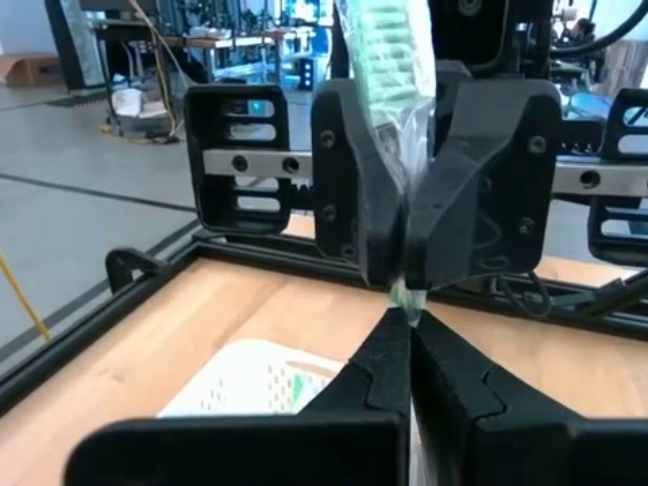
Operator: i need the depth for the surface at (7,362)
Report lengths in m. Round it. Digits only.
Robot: 1.64
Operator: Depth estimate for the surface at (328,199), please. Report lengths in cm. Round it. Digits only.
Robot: 15
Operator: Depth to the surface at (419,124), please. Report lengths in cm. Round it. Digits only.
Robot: 10
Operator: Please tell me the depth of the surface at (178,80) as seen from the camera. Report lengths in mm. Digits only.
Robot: 4414
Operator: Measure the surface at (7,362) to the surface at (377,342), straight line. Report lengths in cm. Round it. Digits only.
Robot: 196
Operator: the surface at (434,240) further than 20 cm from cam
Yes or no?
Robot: No
